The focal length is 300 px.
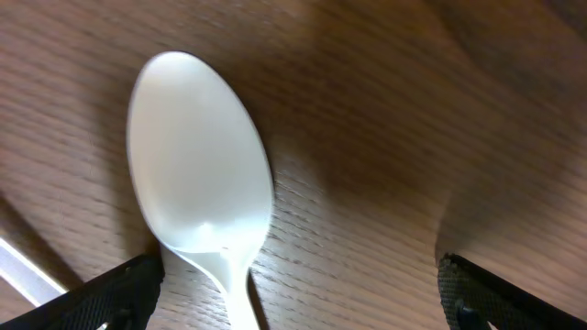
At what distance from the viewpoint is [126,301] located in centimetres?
8.0

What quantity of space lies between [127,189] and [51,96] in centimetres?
3.0

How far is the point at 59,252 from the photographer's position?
93 millimetres

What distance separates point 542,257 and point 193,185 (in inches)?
4.70

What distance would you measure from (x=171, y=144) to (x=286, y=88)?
3.4cm

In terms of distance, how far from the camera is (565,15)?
7.6cm

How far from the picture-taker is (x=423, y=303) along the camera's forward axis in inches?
4.26

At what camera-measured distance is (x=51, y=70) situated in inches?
2.93

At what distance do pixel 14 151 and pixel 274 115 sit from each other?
0.238 ft

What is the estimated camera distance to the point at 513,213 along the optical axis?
0.316 ft

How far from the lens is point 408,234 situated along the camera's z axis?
0.097 metres

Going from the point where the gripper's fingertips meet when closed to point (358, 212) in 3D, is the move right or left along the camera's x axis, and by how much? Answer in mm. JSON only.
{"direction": "right", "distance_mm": 20}

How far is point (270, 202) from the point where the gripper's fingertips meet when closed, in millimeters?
26

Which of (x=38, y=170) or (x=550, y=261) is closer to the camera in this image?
(x=38, y=170)

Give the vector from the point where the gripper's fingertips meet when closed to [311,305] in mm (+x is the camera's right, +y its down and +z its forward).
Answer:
(7, 16, 10)

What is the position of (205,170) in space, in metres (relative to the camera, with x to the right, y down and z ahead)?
(-0.024, 0.001, 0.080)

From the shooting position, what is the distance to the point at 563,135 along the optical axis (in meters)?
0.087

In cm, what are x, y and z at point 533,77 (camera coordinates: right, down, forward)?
(6.5, -2.4, 8.1)

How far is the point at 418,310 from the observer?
0.109 m

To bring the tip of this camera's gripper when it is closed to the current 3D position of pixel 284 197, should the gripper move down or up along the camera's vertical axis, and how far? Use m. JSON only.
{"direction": "up", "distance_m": 0.024}

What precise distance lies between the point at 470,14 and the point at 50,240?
136mm

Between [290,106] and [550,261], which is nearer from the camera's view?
[290,106]

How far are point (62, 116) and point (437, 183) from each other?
0.354ft

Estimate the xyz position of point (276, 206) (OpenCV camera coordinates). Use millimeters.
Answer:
(-6, 12, 91)

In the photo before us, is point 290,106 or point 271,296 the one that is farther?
point 271,296
